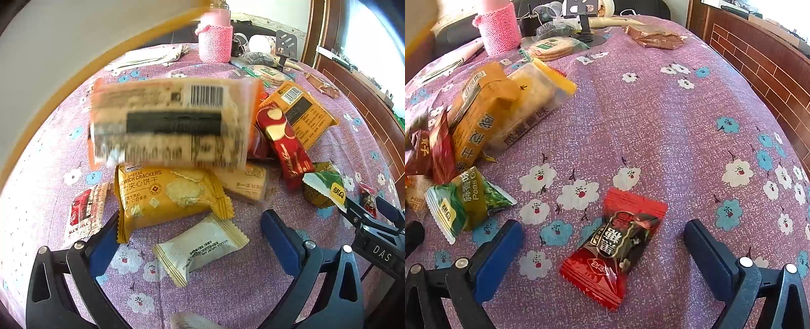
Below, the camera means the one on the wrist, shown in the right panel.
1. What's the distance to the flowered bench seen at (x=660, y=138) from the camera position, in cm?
14.9 cm
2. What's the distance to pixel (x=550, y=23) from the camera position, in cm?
28.5 cm
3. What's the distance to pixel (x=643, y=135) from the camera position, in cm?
15.1 cm
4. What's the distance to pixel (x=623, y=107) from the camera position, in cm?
17.3 cm
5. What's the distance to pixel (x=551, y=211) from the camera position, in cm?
11.7 cm
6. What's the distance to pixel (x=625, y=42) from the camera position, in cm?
28.2 cm
